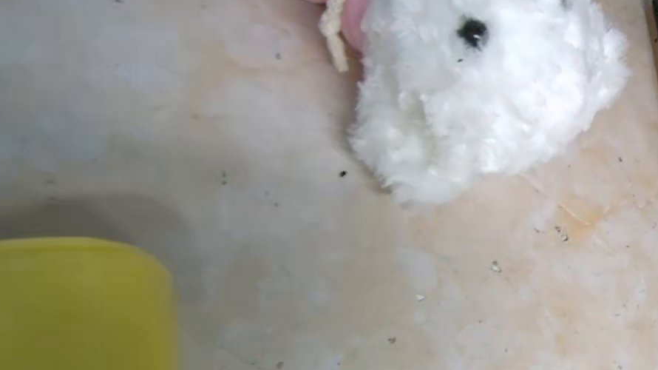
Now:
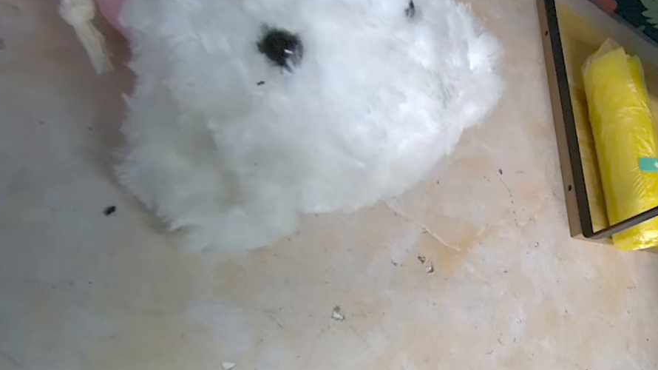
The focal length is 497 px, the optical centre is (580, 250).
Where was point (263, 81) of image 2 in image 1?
[461, 59]
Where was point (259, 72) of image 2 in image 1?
[459, 53]
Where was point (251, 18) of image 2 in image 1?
[455, 11]
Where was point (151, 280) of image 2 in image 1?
[370, 226]
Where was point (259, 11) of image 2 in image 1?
[461, 5]
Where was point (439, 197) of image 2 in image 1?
[571, 178]
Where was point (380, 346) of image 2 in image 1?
[529, 297]
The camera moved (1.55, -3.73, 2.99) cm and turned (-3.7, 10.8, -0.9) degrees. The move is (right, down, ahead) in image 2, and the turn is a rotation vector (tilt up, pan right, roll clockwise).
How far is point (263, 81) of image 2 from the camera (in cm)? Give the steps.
Match in image 1: (461, 59)
Lens distortion: small, but non-square pixels can throw off triangulation
Depth ≈ 15.7 cm
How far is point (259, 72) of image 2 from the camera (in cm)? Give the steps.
Match in image 1: (459, 53)
Lens distortion: small, but non-square pixels can throw off triangulation
Depth ≈ 15.6 cm
